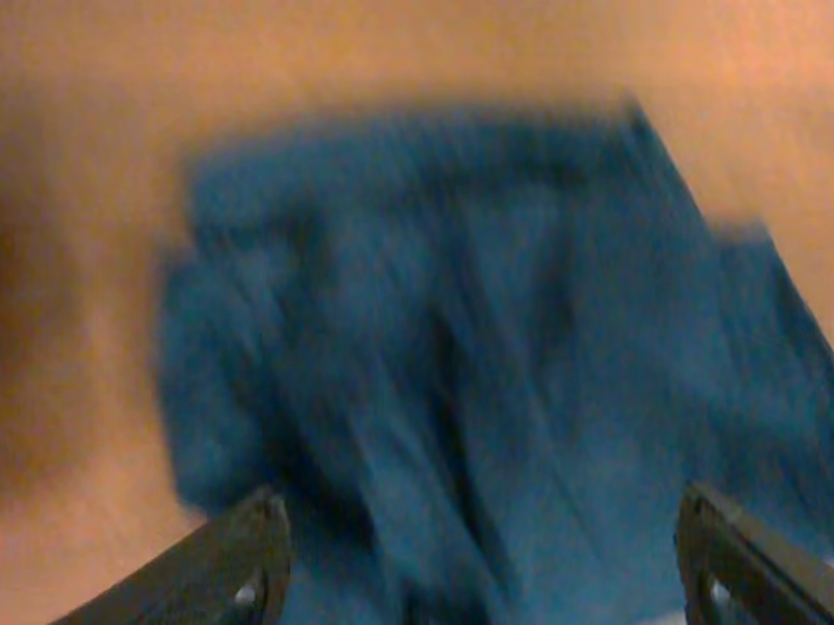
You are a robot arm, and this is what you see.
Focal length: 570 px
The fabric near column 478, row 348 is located 199 mm from the end effector's fingertips.
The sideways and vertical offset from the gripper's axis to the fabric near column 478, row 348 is 4 mm to the left and 73 mm down.
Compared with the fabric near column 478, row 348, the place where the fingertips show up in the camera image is lower.
